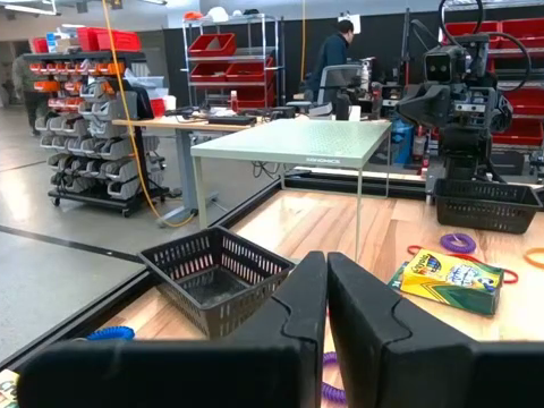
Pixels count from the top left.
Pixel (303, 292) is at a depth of 0.077 m.
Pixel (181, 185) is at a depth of 3.000 m.
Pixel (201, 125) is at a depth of 2.121 m.
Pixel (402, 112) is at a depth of 0.507 m.
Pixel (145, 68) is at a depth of 2.902 m.
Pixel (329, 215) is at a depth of 0.656 m.
